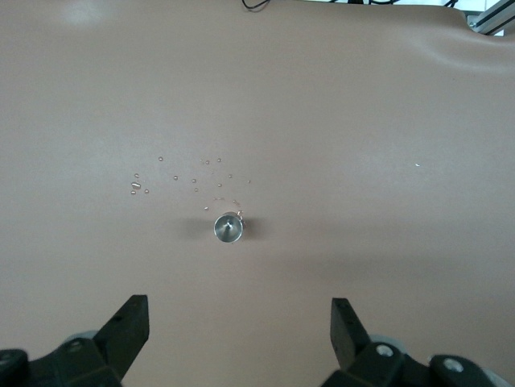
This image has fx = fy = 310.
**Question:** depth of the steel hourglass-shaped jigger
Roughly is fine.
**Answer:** 53 cm.

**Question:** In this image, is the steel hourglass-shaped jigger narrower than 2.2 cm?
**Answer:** No.

